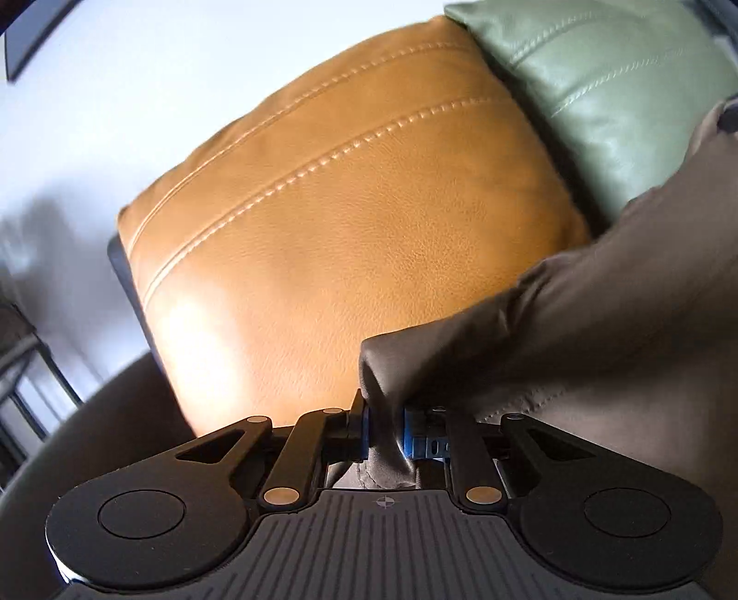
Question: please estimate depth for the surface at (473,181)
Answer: 20.9 centimeters or so.

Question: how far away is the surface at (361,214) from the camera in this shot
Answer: Maybe 21.9 centimeters.

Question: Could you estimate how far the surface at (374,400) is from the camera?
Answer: About 12.4 centimeters from the camera.

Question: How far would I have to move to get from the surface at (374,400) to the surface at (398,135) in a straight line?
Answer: They're about 18.0 centimeters apart.

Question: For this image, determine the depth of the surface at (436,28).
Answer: Its depth is about 22.4 centimeters.

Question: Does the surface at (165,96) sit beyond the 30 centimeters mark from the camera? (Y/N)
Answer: Y.

